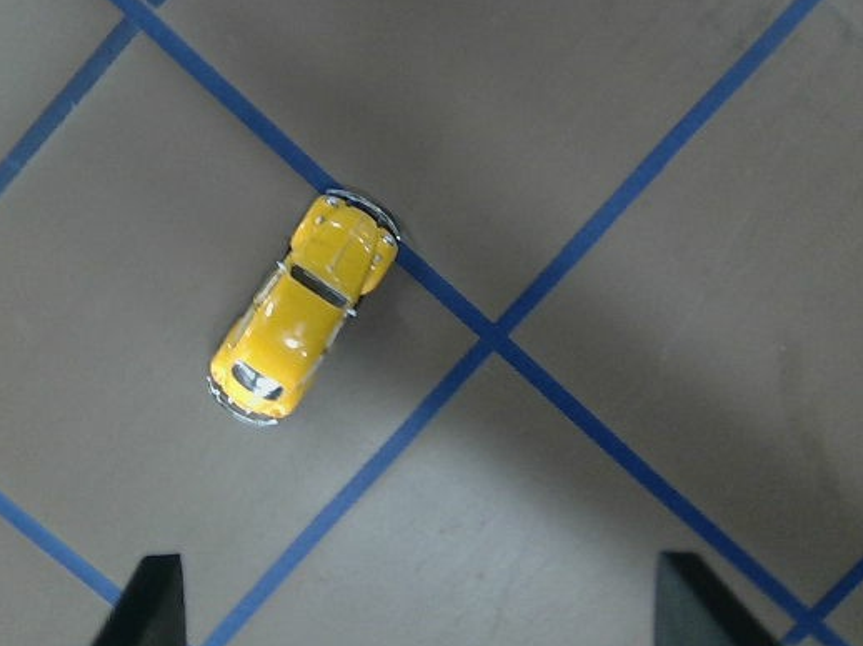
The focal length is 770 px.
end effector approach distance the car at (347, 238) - 21.6 centimetres.
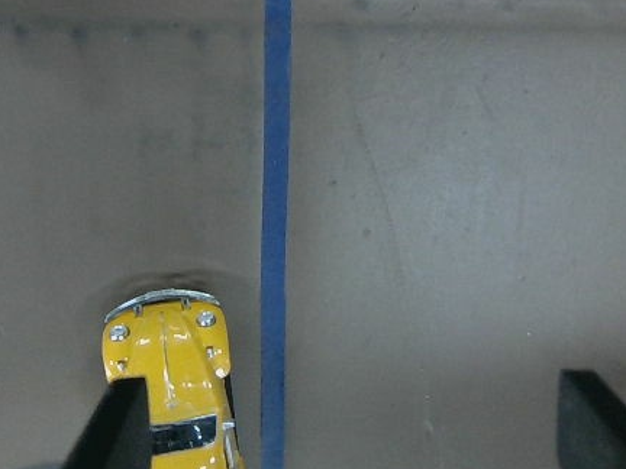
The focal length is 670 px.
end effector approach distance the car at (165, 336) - 9.1 centimetres.
